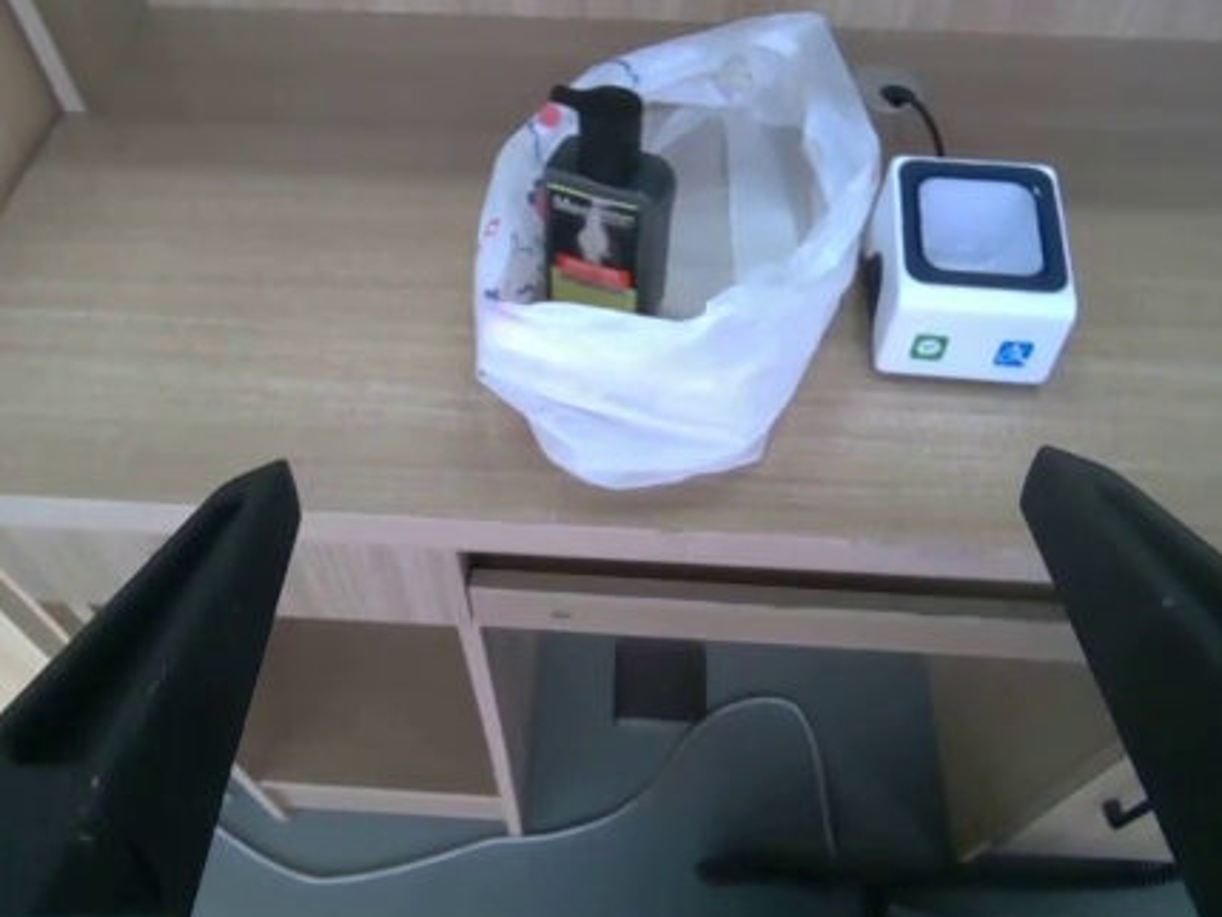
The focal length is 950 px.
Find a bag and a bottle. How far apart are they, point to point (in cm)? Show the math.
Bag: pixel (648, 397), depth ≈ 44.2 cm
Bottle: pixel (611, 183), depth ≈ 46.8 cm
Offset in the image plane ≈ 11.1 cm
Depth offset = 46.8 - 44.2 = 2.6 cm
Total distance = sqrt(offset in the image plane^2 + depth offset^2) = sqrt(11.1^2 + 2.6^2) = 11.4 cm
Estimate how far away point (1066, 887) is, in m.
1.079
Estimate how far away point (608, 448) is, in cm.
45.6
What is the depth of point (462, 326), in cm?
55.4
